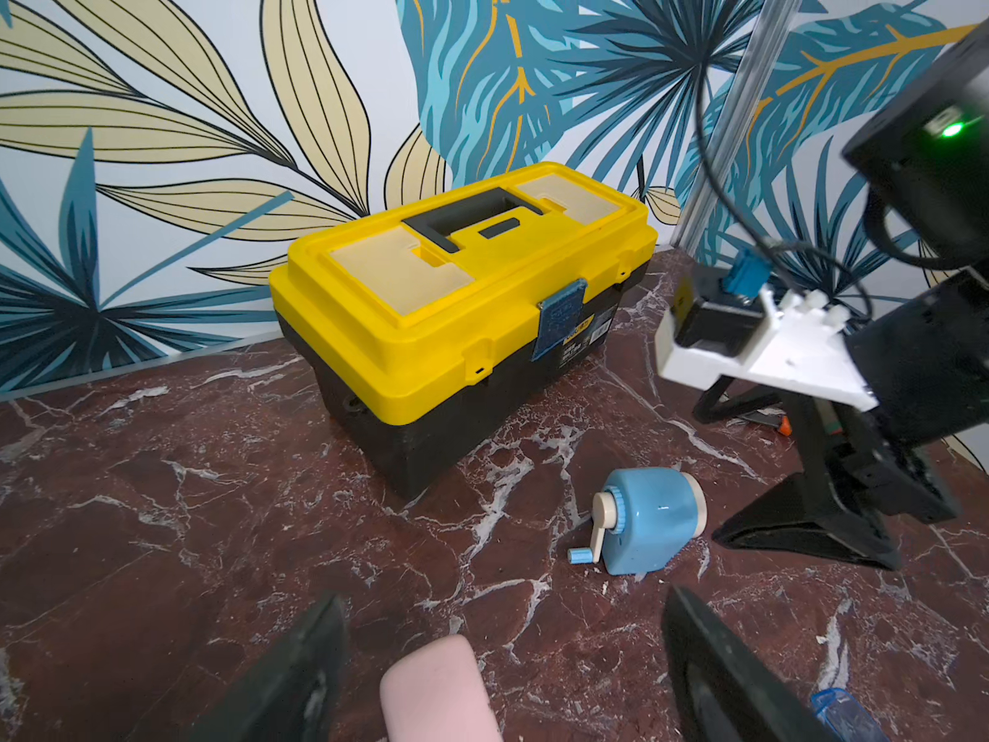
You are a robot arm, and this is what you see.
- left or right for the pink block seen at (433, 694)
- left
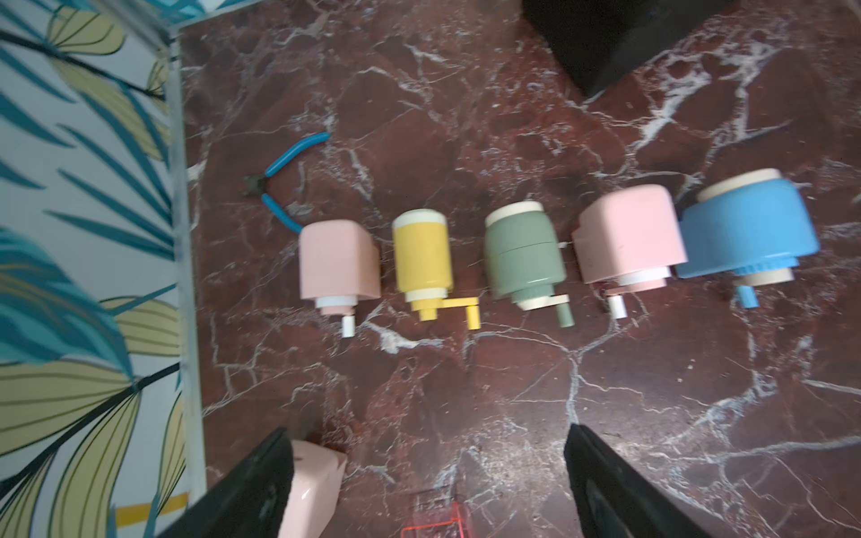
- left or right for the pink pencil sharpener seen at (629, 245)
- right
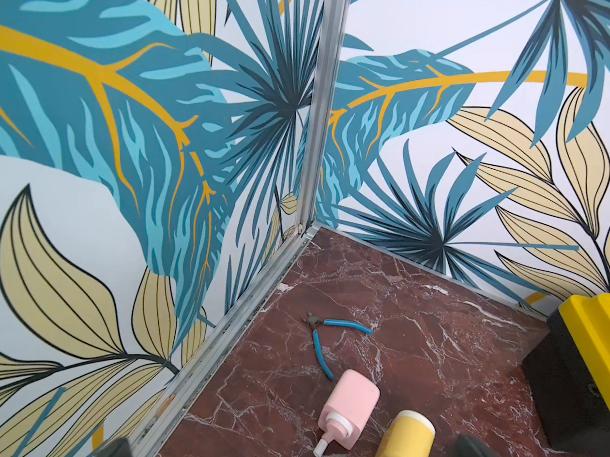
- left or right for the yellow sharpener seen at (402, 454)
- right
